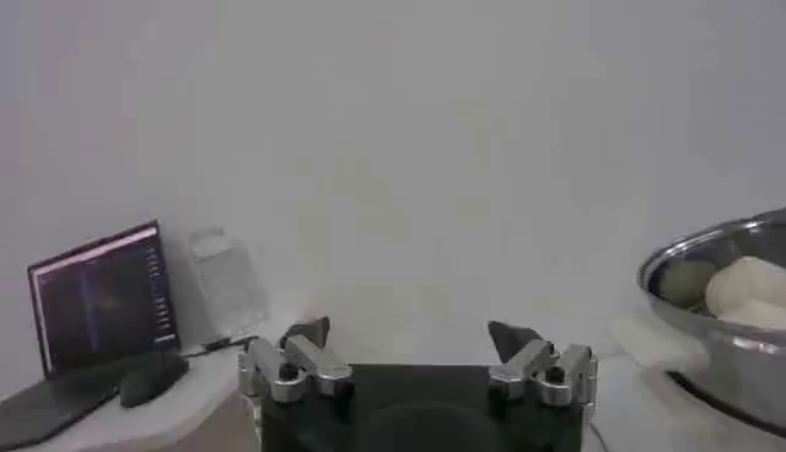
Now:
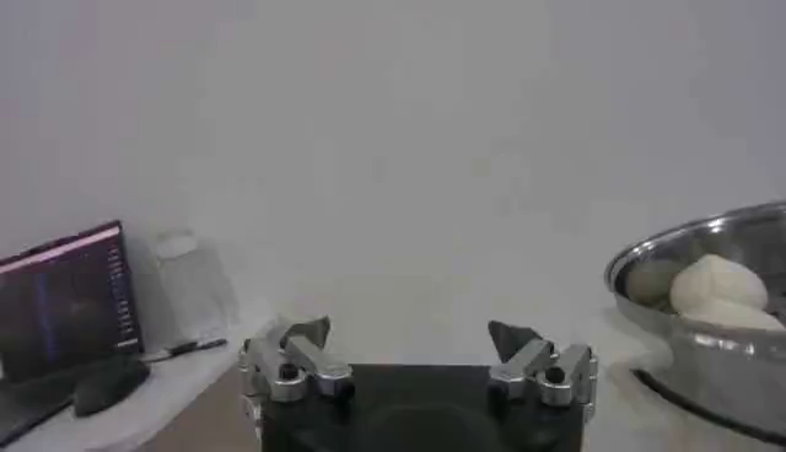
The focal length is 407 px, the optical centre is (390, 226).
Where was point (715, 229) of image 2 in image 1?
[753, 230]
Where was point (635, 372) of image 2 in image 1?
[672, 375]
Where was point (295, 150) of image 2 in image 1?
[324, 152]
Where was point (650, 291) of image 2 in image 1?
[685, 293]
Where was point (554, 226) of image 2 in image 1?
[583, 226]
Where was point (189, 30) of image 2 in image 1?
[222, 37]
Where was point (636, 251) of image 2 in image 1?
[670, 252]
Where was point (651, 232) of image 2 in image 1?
[685, 233]
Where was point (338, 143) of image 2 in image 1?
[366, 145]
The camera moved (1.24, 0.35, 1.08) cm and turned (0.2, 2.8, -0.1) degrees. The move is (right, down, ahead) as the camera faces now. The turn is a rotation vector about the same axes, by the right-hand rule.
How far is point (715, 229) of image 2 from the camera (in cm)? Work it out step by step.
Same point in image 1: (753, 230)
Lens distortion: small
Corrected for the turn = (753, 230) rotated by (-0.2, -2.8, 0.1) degrees = (719, 232)
Parallax in x = 719 − 715 = 4 px, too small to triangulate
Depth by eye ≈ 42.8 cm
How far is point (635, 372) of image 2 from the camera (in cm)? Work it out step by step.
Same point in image 1: (672, 375)
Lens distortion: small
Corrected for the turn = (672, 375) rotated by (-0.2, -2.8, 0.1) degrees = (644, 372)
Parallax in x = 644 − 635 = 9 px, too small to triangulate
Depth by eye ≈ 33.7 cm
